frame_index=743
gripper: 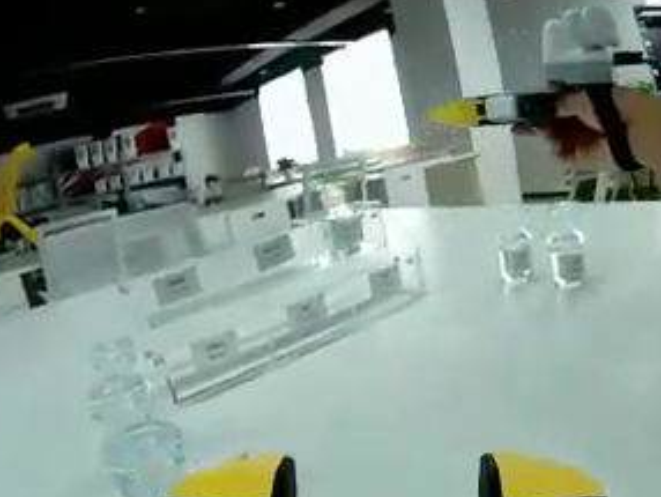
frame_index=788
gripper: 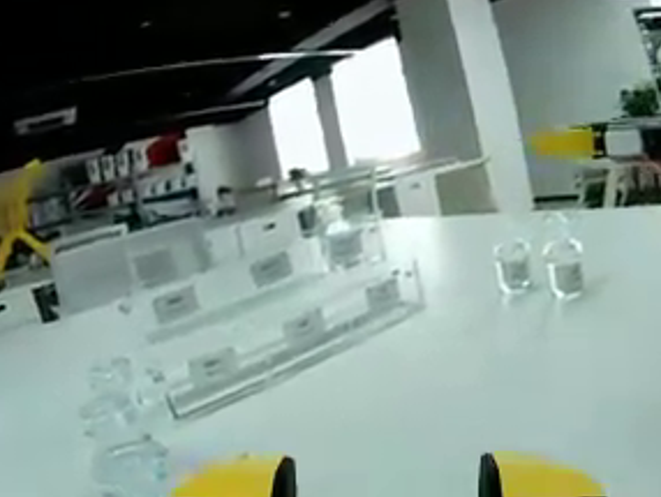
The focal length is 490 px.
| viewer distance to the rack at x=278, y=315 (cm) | 52 |
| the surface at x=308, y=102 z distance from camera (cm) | 579 |
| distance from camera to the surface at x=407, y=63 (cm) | 485 |
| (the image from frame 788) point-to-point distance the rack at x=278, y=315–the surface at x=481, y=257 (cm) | 40 |
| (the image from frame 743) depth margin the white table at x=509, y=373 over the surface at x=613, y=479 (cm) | 15 |
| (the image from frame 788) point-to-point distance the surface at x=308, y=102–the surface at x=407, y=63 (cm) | 145 |
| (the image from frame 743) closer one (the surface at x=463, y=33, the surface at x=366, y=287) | surface at x=366, y=287 |
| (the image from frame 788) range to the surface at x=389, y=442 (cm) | 33 |
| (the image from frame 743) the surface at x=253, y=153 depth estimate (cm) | 585 |
